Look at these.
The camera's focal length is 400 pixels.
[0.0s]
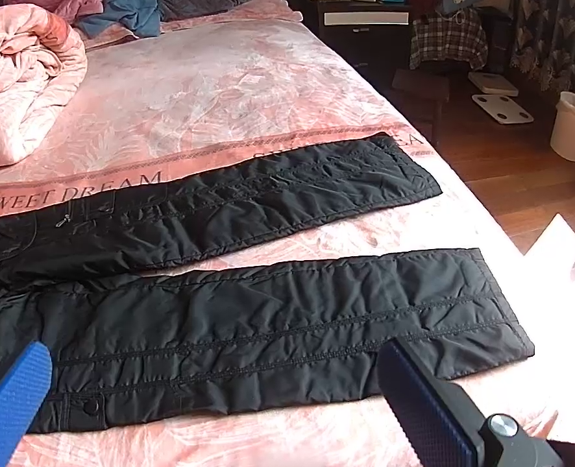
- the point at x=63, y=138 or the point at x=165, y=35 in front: the point at x=63, y=138
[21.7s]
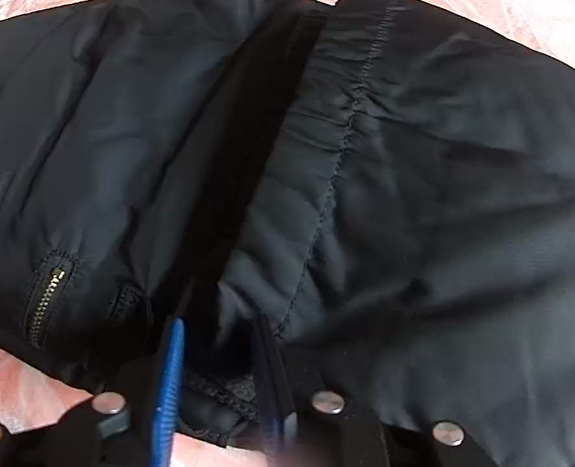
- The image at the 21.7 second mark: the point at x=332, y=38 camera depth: 15.7 cm
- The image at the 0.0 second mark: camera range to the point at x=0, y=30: 67.2 cm
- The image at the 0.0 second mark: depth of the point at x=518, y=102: 195.2 cm
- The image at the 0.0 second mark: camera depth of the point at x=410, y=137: 82.7 cm
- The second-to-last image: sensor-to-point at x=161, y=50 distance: 124.6 cm
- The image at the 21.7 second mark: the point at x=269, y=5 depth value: 20.8 cm
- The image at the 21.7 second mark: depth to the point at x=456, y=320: 12.6 cm
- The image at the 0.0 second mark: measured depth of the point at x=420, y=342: 44.6 cm
